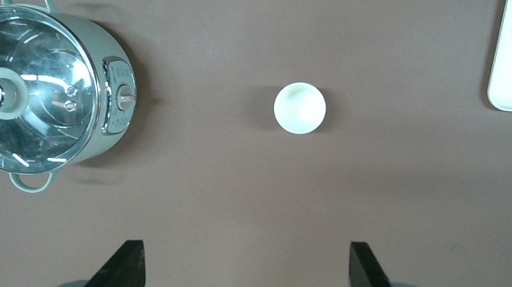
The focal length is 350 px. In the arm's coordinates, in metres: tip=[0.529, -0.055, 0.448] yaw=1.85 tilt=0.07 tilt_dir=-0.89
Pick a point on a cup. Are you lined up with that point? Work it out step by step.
Cup: pixel (300, 103)
Spot straight below the gripper: (280, 134)
Offset right in the picture ≈ 0.034 m
Offset up in the picture ≈ 0.058 m
Picture right, in the arm's axes = (cos(yaw), sin(yaw)) = (cos(1.85), sin(1.85)) = (-0.276, 0.961)
Picture up, in the arm's axes = (-sin(yaw), cos(yaw)) = (-0.961, -0.276)
Move = offset right · picture right + offset up · picture up = 0.034 · (-0.276, 0.961) + 0.058 · (-0.961, -0.276) = (-0.065, 0.017) m
Goal = tip + move = (0.529, -0.055) + (-0.065, 0.017) = (0.464, -0.038) m
Distance to move = √((-0.065)² + 0.017²) = 0.067 m
Lined up (within 0.02 m)? 0.067 ≥ 0.02, so no
